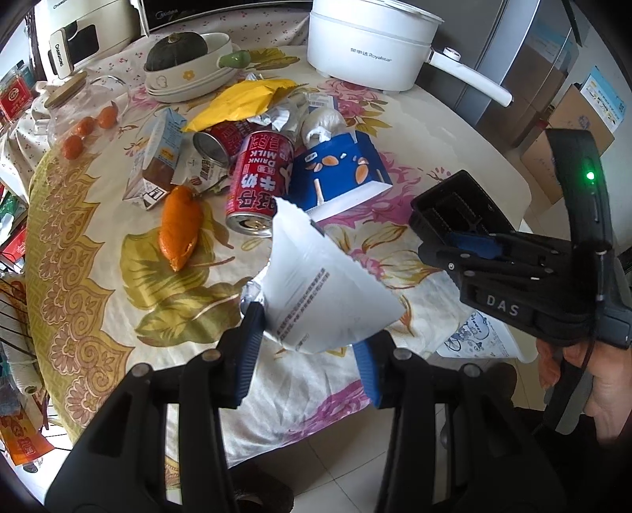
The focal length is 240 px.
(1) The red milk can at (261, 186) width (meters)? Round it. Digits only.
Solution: 0.05
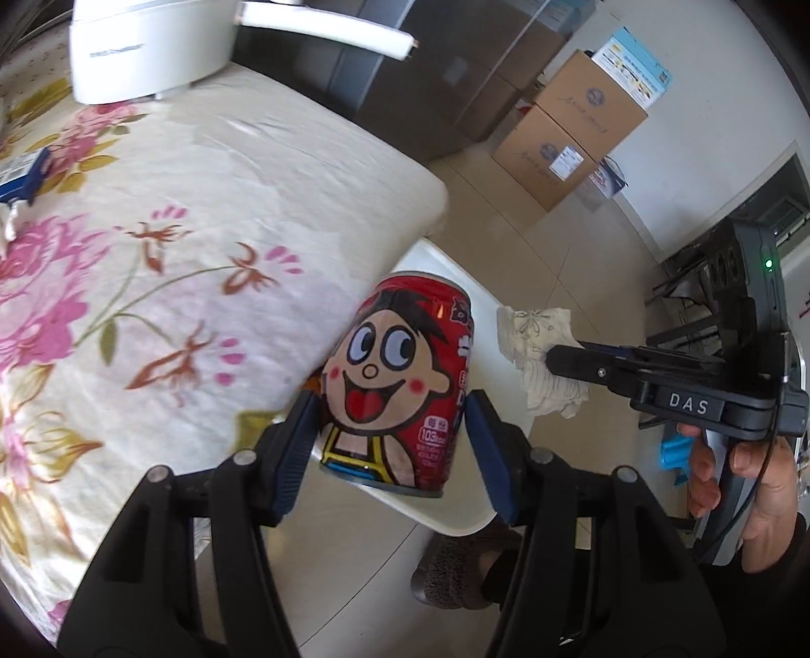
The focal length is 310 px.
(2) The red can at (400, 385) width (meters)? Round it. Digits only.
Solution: 0.05
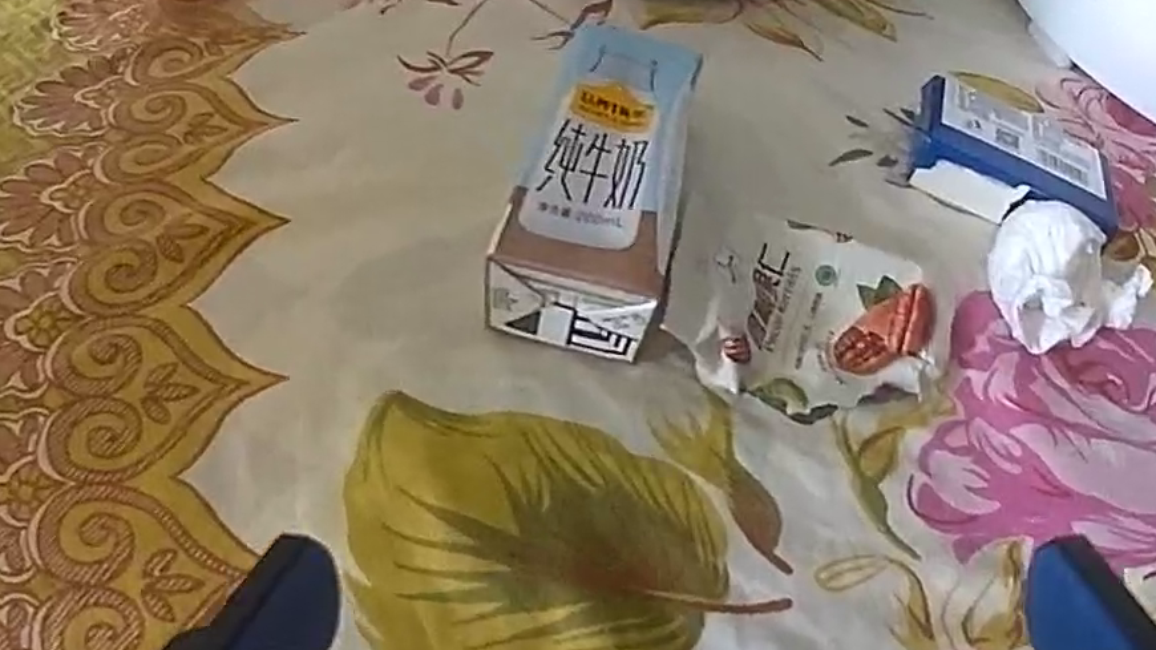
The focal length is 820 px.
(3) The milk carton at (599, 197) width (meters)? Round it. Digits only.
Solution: 0.05
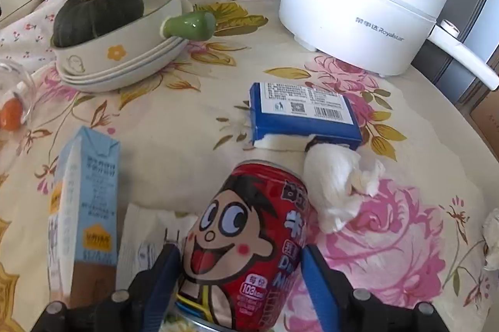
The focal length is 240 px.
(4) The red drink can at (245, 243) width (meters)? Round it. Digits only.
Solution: 0.05
